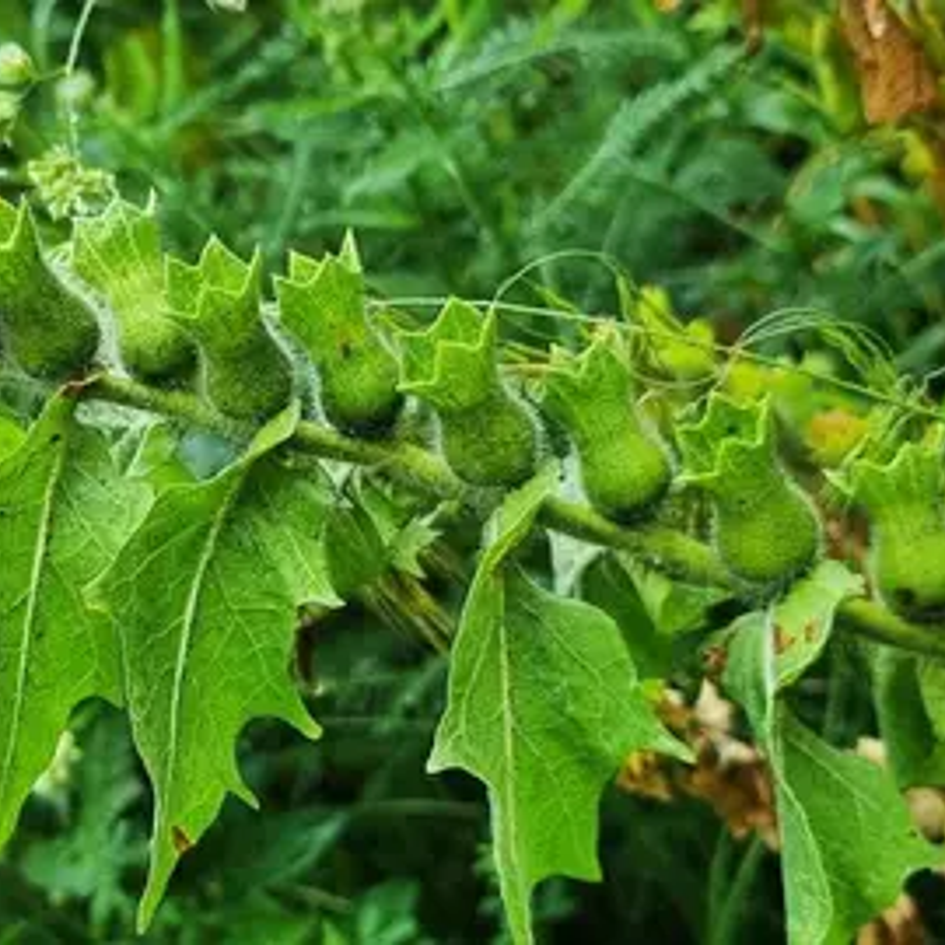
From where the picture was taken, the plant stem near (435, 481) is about 16.4in away.
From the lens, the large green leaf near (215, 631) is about 16.4in away.
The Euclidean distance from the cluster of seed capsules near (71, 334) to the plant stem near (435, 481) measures 1.7in.
